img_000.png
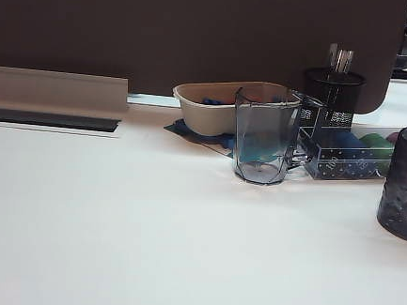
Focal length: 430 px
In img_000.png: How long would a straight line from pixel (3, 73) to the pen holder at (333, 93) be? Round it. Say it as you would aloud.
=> Fifty centimetres.
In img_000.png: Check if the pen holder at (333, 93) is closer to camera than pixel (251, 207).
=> No.
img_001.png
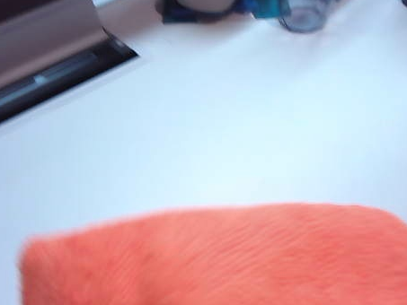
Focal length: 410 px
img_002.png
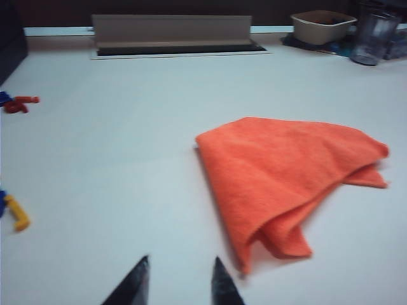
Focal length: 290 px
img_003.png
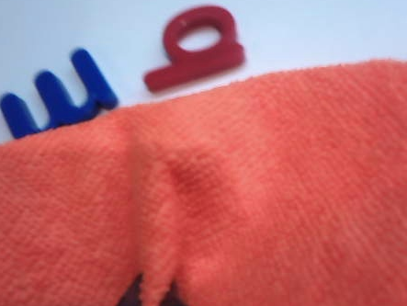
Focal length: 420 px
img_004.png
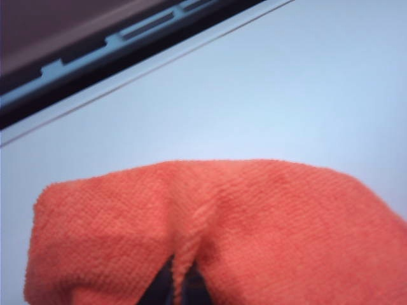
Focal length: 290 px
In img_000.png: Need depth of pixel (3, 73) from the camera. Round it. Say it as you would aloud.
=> Sixty-eight centimetres.
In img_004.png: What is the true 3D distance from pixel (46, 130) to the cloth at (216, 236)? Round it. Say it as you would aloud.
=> Fifteen centimetres.
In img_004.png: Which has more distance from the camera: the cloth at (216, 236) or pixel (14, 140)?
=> Pixel (14, 140).
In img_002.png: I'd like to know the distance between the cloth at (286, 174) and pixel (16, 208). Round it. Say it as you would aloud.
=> Twenty-five centimetres.
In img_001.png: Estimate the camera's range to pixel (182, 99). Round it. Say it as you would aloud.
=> Forty-six centimetres.
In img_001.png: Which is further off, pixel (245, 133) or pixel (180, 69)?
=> Pixel (180, 69).
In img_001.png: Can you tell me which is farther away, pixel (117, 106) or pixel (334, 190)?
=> Pixel (117, 106).
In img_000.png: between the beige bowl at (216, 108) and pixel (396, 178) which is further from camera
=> The beige bowl at (216, 108).
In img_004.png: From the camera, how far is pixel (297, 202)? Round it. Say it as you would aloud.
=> Eleven centimetres.
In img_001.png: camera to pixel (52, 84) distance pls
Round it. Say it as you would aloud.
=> Forty-nine centimetres.
